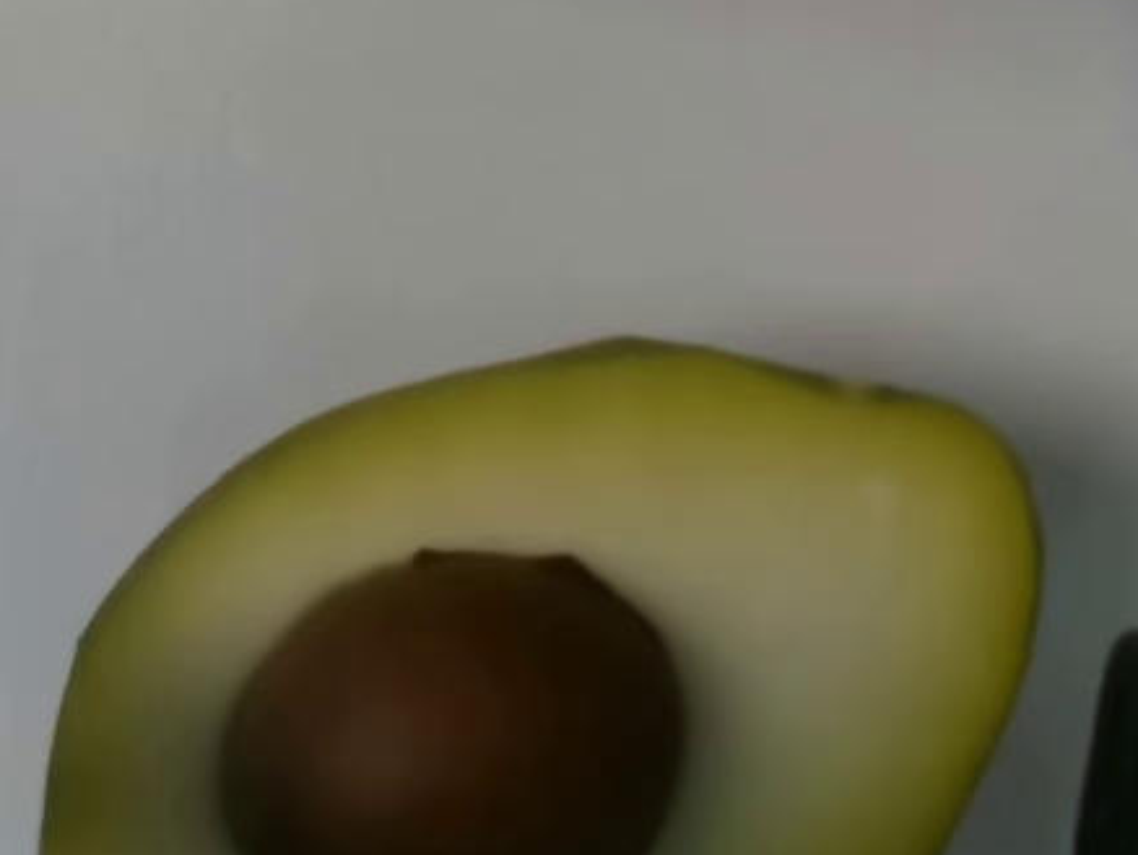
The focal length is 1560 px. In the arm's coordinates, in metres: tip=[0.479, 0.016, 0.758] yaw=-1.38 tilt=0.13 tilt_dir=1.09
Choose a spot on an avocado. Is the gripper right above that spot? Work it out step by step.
Avocado: at (622, 541)
Going straight down, the gripper lands at: (469, 682)
Offset right in the image ~ 0.011 m
Offset up in the image ~ 0.005 m
Image right, in the arm's axes = (cos(yaw), sin(yaw)) = (cos(-1.38), sin(-1.38)) = (0.190, -0.982)
Image up, in the arm's axes = (-sin(yaw), cos(yaw)) = (0.982, 0.190)
Move = offset right * image right + offset up * image up = 0.011 * (0.190, -0.982) + 0.005 * (0.982, 0.190) = (0.007, -0.010) m
New position = tip + move = (0.479, 0.016) + (0.007, -0.010) = (0.486, 0.006) m
Length of the move = sqrt(0.007**2 + (-0.010)**2) = 0.012 m
Lined up (within 0.02 m)? 0.012 < 0.02, so yes
